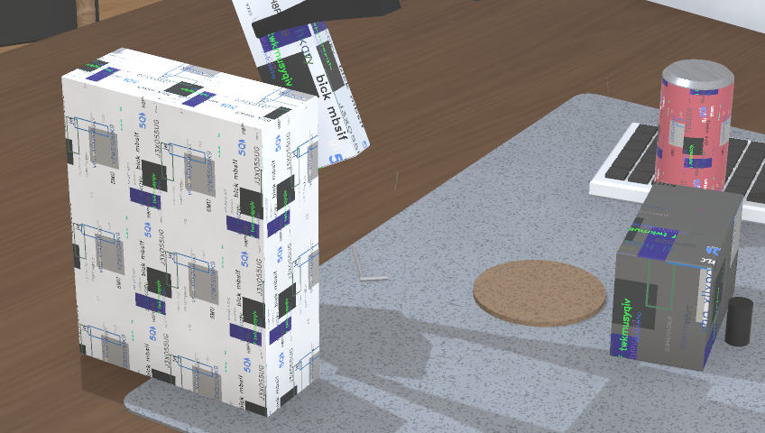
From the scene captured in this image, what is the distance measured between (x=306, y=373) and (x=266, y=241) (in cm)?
12.3

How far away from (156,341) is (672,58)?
2.421 feet

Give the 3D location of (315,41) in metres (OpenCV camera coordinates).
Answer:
(-0.043, -0.112, 1.264)

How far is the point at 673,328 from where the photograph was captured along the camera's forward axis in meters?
1.32

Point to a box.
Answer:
(676,275)

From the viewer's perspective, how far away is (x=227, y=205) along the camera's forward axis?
3.981 feet

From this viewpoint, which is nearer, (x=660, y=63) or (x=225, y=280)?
(x=225, y=280)

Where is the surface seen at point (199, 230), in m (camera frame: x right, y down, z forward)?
(-0.115, 0.009, 1.234)

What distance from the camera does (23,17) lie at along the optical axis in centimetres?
286.6

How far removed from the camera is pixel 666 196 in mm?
1386

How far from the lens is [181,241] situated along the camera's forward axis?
1246 millimetres

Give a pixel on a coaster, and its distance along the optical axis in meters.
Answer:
[539,293], 1.412 meters

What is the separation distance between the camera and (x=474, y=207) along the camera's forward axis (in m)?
1.55

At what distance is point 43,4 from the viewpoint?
2.87 metres

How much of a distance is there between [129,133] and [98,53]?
632 millimetres

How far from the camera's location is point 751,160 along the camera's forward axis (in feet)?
5.23

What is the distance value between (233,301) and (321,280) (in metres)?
0.20

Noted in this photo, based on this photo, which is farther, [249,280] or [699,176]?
[699,176]
